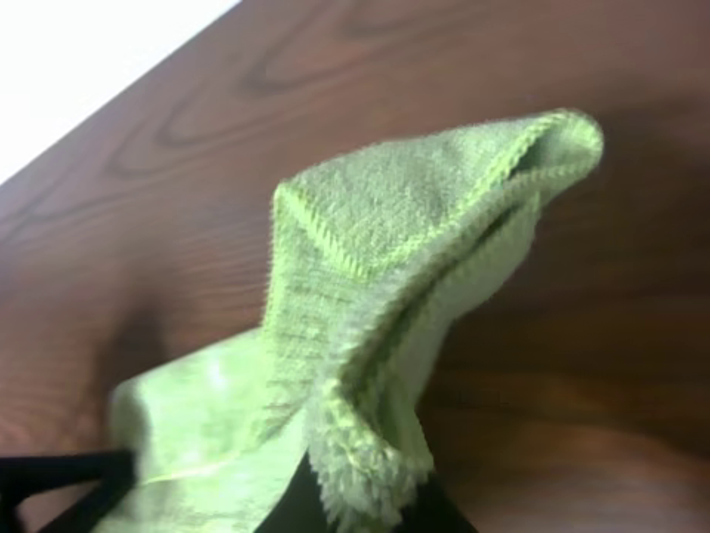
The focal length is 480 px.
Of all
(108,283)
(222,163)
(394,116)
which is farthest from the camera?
(108,283)

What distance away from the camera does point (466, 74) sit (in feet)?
0.709

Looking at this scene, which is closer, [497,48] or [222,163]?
[497,48]

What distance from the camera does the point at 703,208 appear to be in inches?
5.61

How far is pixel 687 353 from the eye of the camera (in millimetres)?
134

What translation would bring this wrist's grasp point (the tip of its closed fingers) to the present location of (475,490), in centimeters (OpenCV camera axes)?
(4.0, 4.0, 6.3)

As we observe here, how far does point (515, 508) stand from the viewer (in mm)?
149

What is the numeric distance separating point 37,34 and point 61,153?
0.134m

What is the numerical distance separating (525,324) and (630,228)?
46 millimetres

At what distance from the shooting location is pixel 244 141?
12.57 inches

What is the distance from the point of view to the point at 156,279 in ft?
1.097

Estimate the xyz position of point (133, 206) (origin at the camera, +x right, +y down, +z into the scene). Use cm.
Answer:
(-18.3, -5.0, 39.6)

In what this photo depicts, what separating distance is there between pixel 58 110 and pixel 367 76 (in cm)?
52.0

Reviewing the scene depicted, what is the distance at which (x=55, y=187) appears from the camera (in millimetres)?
545

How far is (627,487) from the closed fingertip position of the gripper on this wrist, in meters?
0.090

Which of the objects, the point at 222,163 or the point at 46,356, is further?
the point at 46,356

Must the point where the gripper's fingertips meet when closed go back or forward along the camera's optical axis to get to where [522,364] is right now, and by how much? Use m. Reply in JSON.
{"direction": "forward", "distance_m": 0.066}

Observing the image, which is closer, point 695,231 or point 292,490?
point 292,490

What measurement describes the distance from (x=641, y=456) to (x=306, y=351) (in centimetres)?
12.3

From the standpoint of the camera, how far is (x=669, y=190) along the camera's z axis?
0.491 feet

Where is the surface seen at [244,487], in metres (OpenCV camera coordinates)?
(-0.048, 0.097, 0.210)

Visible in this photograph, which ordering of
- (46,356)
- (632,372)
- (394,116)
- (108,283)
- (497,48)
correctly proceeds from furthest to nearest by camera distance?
1. (46,356)
2. (108,283)
3. (394,116)
4. (497,48)
5. (632,372)

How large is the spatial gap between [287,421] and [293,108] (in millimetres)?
186

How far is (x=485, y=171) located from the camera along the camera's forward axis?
138mm

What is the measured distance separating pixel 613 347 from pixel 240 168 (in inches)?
9.55

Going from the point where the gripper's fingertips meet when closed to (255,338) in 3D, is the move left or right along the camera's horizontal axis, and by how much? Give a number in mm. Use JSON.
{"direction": "left", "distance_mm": 50}

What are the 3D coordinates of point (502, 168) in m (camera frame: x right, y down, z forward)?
(0.042, -0.028, 0.136)
